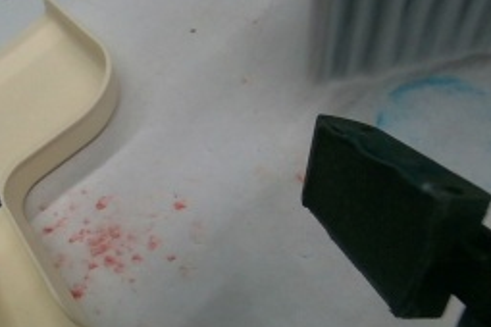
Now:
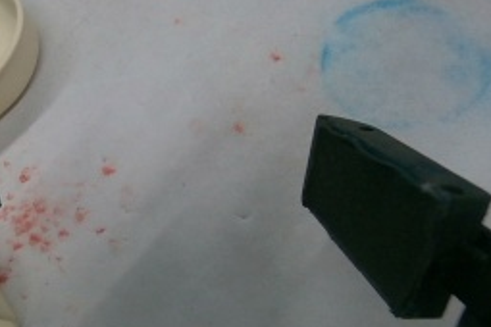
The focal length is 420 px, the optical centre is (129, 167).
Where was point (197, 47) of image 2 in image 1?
[262, 104]
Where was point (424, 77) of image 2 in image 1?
[470, 148]
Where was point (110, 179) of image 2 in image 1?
[181, 214]
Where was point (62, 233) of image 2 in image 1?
[135, 258]
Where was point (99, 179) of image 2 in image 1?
[170, 213]
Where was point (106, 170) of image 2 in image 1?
[178, 205]
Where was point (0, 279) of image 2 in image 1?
[76, 295]
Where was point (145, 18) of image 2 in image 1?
[215, 75]
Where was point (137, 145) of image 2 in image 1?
[207, 185]
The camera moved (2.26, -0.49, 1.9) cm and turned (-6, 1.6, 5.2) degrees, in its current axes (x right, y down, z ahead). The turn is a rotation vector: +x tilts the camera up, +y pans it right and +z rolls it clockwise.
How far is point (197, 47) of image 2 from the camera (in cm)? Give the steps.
Same point in image 1: (262, 104)
Lens distortion: small
With the camera's turn undone = (262, 104) rotated by (6, -1.6, -5.2) degrees = (244, 47)
Disparity in x = 244 - 197 = 47 px
Pixels from centre = 244 - 129 = 115 px
Depth = (focal length * move right - pixels from centre * move ahead) / disparity = (420 * 2.26 - 115 * 1.9) / 47 = (949.2 - 218.5) / 47 = 730.7 / 47 = 15.5 cm
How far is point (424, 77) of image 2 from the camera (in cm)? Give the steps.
Same point in image 1: (470, 148)
Lens distortion: small
With the camera's turn undone = (470, 148) rotated by (6, -1.6, -5.2) degrees = (450, 74)
Disparity in x = 450 - 424 = 26 px
Pixels from centre = 450 - 129 = 321 px
Depth = (focal length * move right - pixels from centre * move ahead) / disparity = (420 * 2.26 - 321 * 1.9) / 26 = (949.2 - 609.9) / 26 = 339.3 / 26 = 13.1 cm
